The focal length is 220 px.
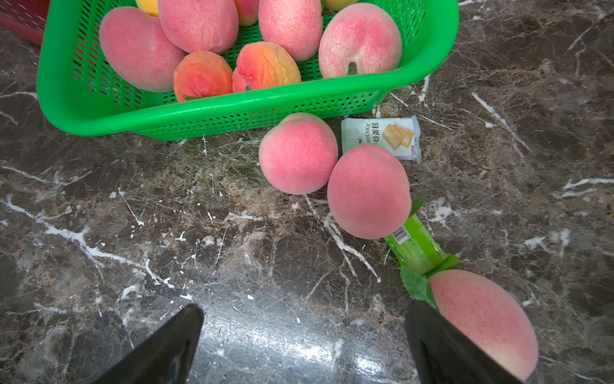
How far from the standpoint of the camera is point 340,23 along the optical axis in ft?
0.654

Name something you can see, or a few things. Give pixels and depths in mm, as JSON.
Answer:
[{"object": "green wrapper", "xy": [416, 248], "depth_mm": 213}, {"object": "leaf", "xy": [418, 285], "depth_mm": 191}, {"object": "white snack packet", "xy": [382, 136], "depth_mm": 242}]

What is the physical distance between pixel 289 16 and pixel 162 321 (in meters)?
0.332

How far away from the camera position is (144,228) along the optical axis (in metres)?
0.265

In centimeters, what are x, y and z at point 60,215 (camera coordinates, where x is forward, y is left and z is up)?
(28.0, 32.0, -3.0)

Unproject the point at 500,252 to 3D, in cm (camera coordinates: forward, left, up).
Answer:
(22.0, -19.9, -5.9)

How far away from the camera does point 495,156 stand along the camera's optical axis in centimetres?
23.9

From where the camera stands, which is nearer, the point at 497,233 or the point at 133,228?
the point at 497,233

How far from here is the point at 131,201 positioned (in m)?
0.274

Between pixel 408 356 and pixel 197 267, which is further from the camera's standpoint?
pixel 197 267

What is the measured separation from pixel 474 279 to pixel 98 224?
1.354 feet

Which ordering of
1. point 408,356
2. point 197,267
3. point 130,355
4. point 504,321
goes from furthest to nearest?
point 197,267, point 408,356, point 504,321, point 130,355

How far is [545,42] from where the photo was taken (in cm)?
26.0

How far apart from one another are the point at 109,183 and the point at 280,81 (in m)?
0.261

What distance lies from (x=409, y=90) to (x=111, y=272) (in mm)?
416

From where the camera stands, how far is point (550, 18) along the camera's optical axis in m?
0.265

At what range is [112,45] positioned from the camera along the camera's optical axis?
0.216 metres

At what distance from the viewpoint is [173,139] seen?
272 millimetres
